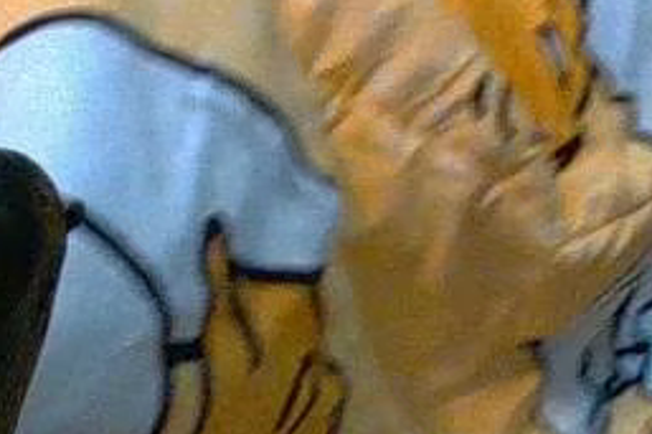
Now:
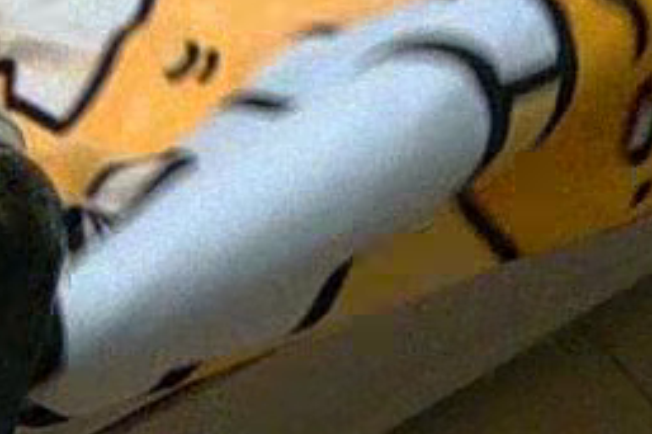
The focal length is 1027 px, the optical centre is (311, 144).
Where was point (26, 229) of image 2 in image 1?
on the gripper
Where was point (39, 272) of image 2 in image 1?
on the gripper
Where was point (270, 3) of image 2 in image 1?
out of view
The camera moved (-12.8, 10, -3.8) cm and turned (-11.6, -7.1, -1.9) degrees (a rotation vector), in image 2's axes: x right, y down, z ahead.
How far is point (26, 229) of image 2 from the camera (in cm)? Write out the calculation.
Same point in image 1: it moves with the camera, so can't triangulate
Depth by eye ≈ 9.1 cm
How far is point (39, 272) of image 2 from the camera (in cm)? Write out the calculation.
Same point in image 1: it moves with the camera, so can't triangulate
Depth by eye ≈ 9.5 cm
